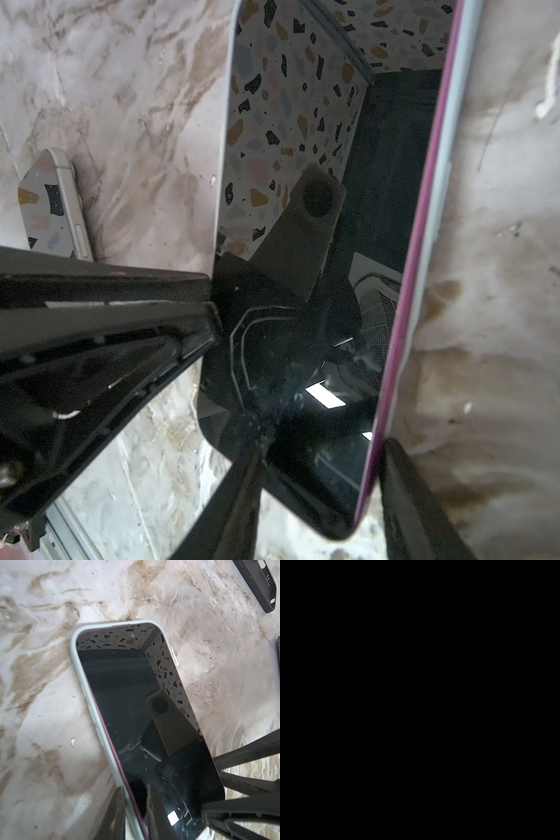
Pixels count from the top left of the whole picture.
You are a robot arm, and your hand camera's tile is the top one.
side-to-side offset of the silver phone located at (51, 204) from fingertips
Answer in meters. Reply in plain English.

The side offset from the fingertips to the silver phone located at (51, 204) works out to 0.16 meters left.

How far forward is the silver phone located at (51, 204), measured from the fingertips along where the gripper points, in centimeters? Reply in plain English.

The forward offset of the silver phone located at (51, 204) from the gripper's fingertips along the approach axis is 12 centimeters.

